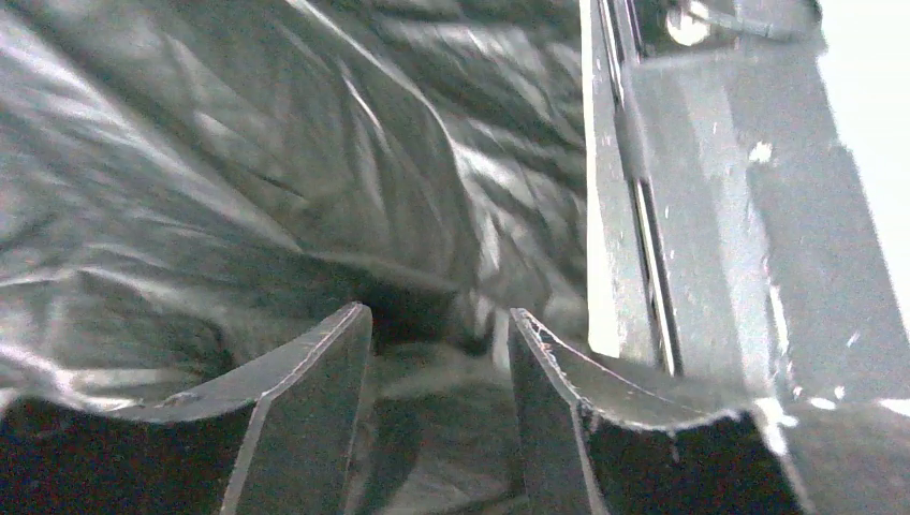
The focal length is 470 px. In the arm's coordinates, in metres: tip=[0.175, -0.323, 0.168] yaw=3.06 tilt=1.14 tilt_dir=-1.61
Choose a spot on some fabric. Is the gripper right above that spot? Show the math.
Fabric: at (215, 161)
Going straight down, the gripper lands at: (468, 350)
Offset right in the picture ≈ -0.167 m
Offset up in the picture ≈ 0.121 m
Picture right, in the arm's axes = (cos(yaw), sin(yaw)) = (cos(3.06), sin(3.06)) = (-0.997, 0.082)
Picture up, in the arm's axes = (-sin(yaw), cos(yaw)) = (-0.082, -0.997)
Move = offset right × picture right + offset up × picture up = -0.167 × (-0.997, 0.082) + 0.121 × (-0.082, -0.997) = (0.157, -0.134) m
Target = tip + move = (0.175, -0.323) + (0.157, -0.134) = (0.332, -0.457) m
Length of the move = √(0.157² + (-0.134)²) = 0.206 m
Lined up (within 0.02 m)? 0.206 ≥ 0.02, so no
